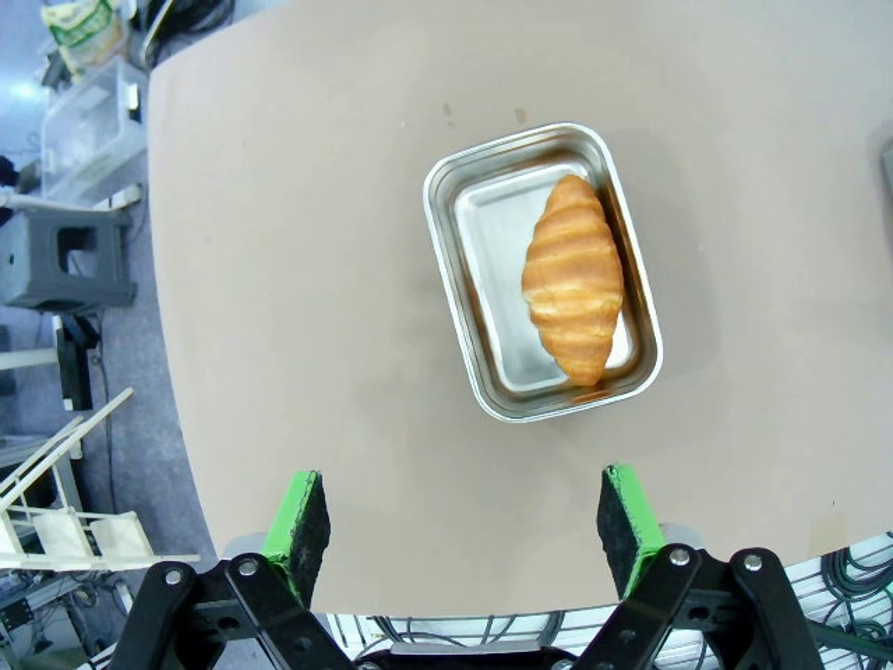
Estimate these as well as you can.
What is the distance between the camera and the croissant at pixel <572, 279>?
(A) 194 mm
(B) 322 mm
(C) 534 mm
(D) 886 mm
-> (B) 322 mm
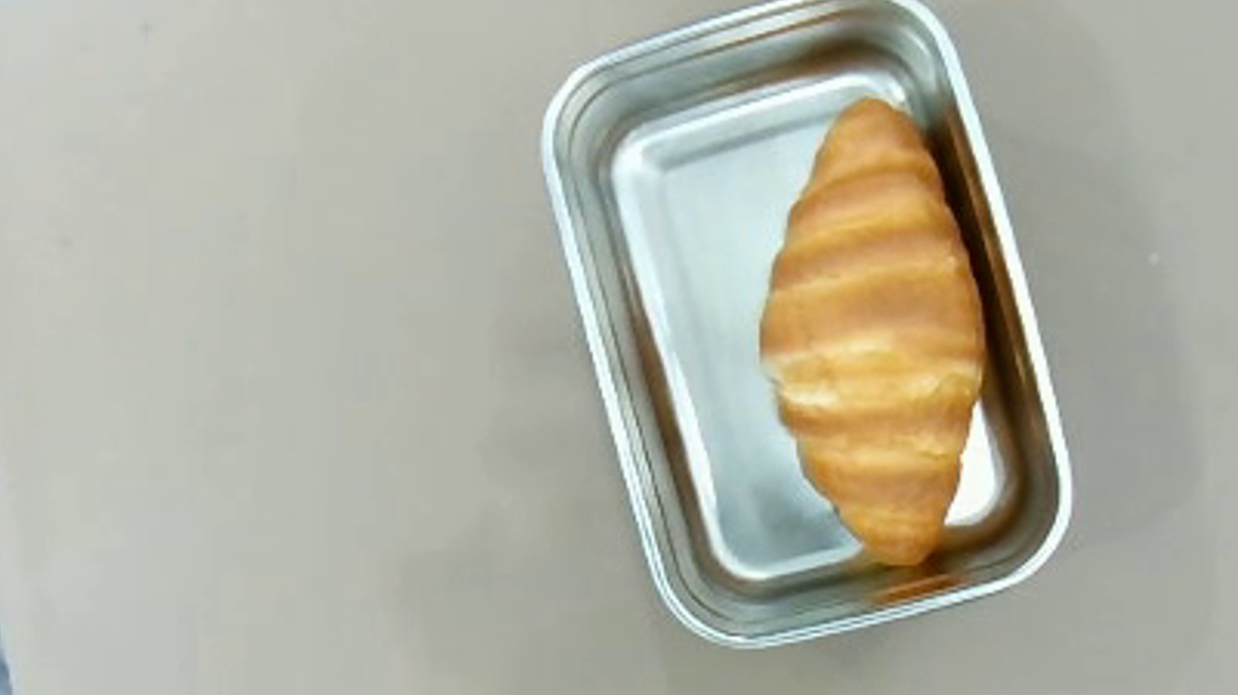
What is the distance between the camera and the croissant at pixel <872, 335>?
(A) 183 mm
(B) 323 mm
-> (B) 323 mm
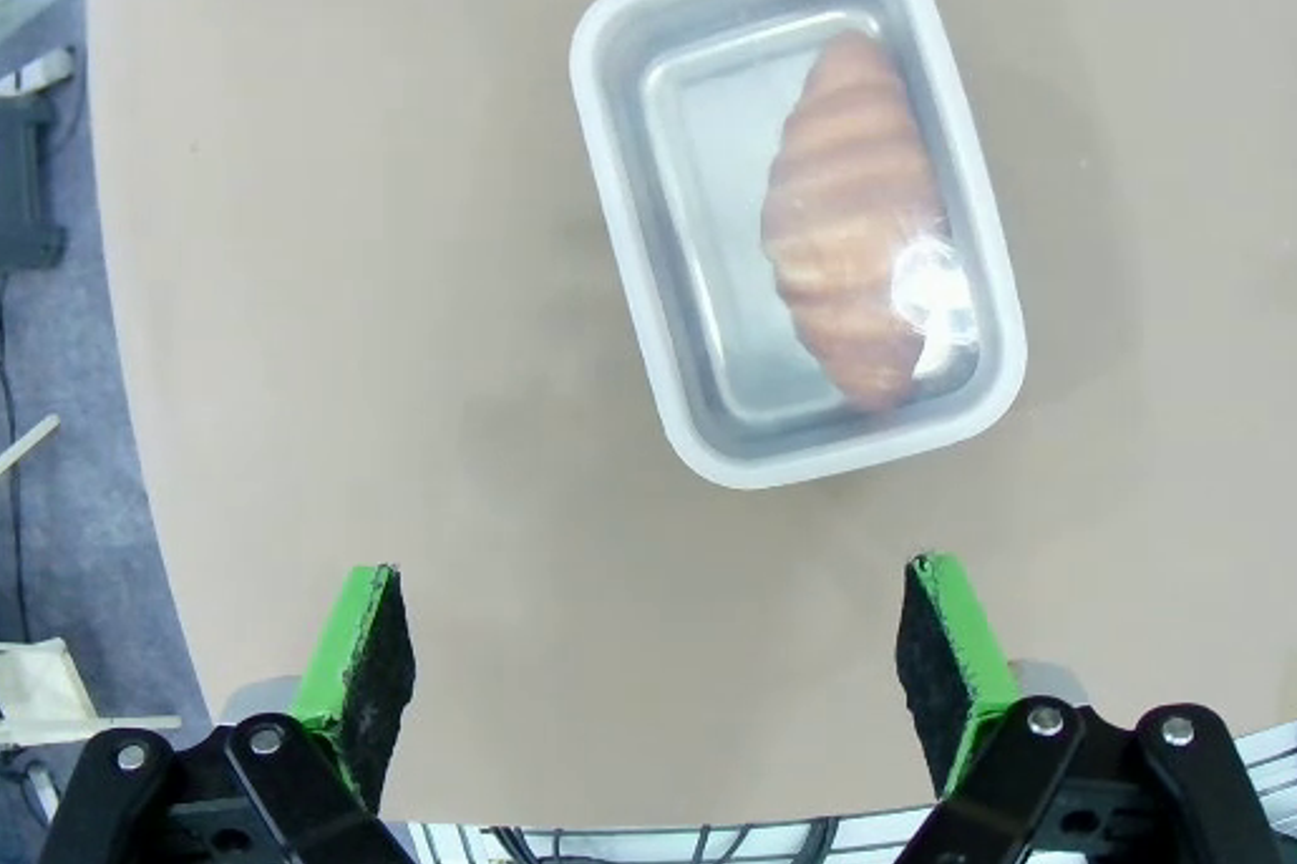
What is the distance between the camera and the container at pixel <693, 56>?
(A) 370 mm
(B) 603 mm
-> (A) 370 mm
